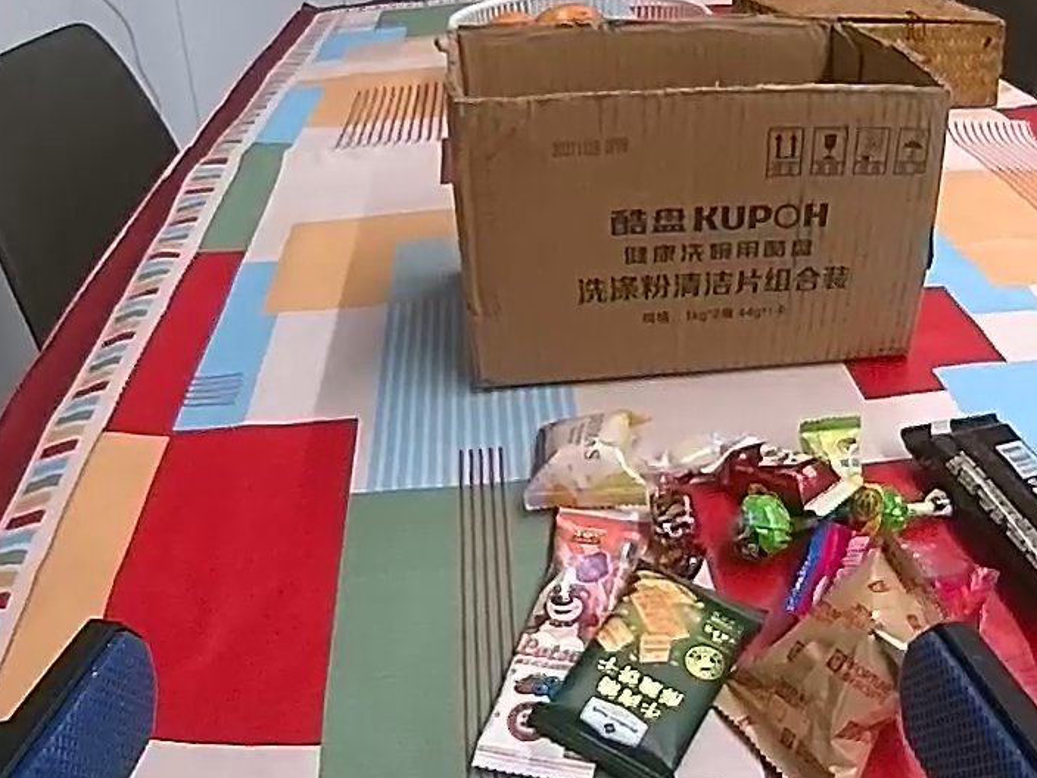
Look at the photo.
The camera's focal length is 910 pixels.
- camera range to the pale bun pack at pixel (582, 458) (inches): 14.7
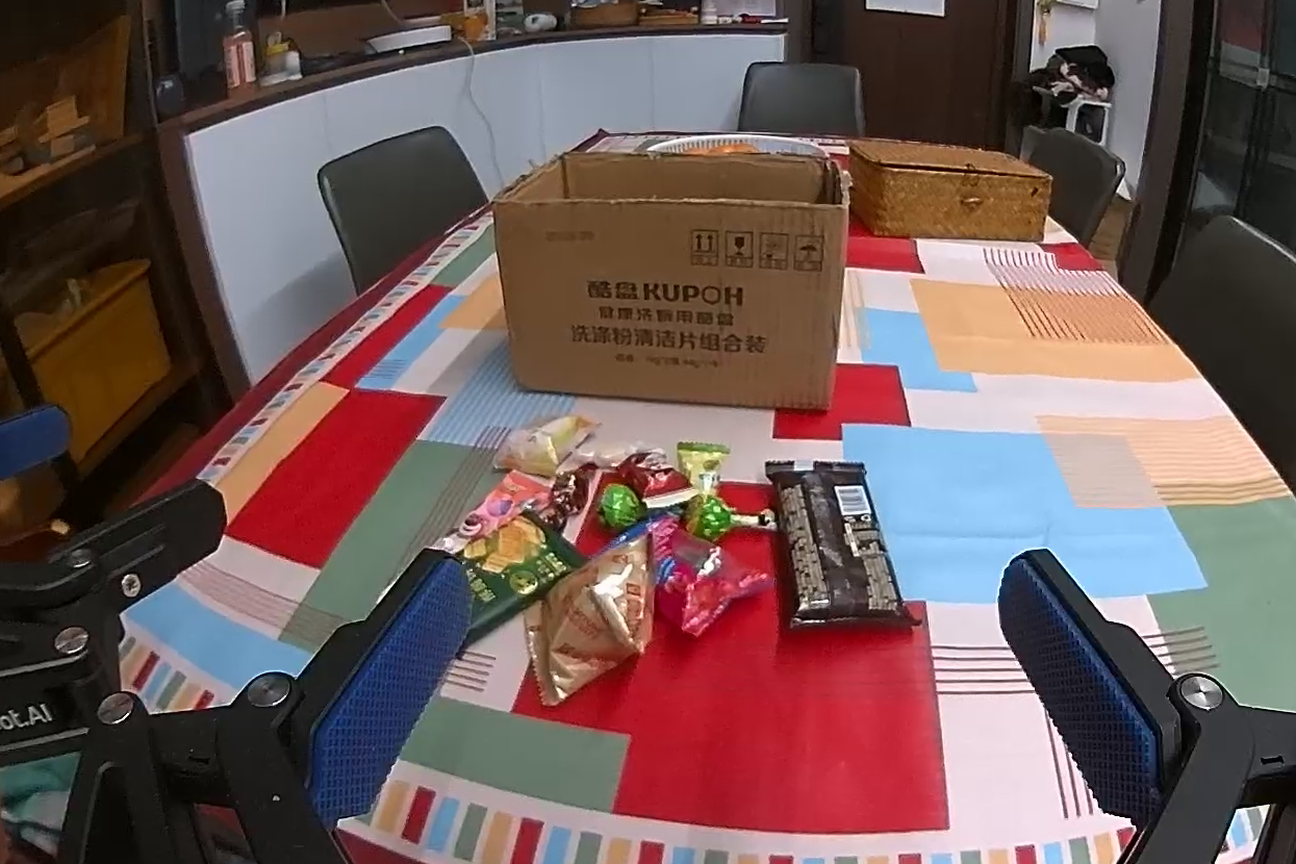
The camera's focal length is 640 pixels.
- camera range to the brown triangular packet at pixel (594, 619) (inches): 10.1
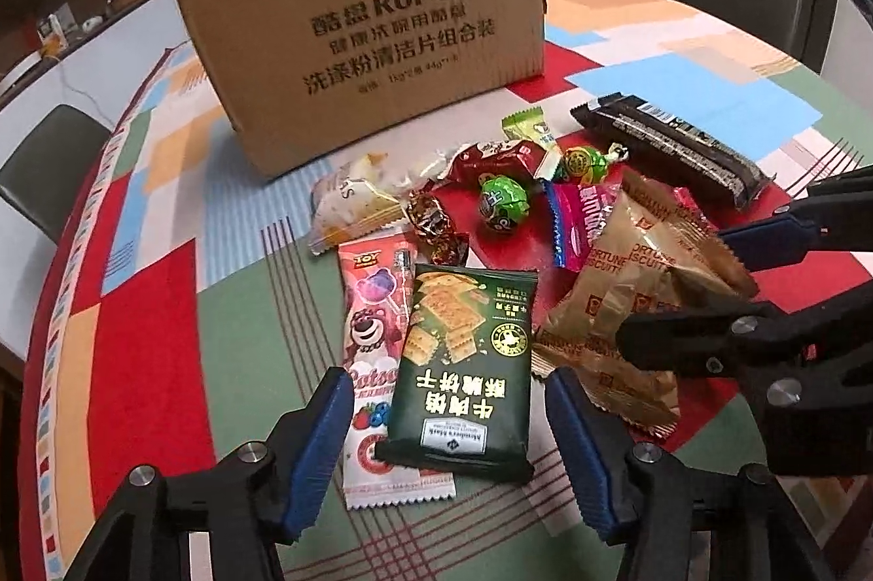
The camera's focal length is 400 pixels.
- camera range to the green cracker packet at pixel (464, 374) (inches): 5.4
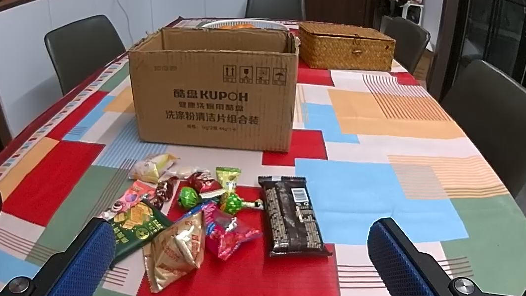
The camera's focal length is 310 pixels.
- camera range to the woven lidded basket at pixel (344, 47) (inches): 29.7
